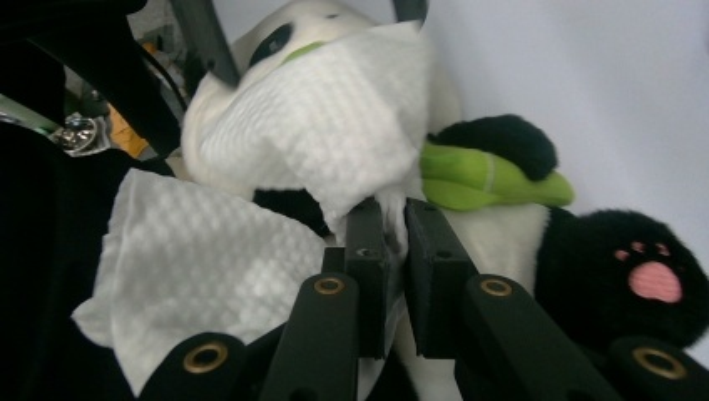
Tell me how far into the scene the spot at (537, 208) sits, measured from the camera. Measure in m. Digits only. 0.128
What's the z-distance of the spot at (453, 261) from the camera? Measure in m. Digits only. 0.074
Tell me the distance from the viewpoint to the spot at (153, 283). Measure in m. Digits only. 0.120
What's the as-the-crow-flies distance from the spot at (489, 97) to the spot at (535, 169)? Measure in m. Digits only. 0.156
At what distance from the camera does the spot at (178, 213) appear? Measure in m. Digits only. 0.130
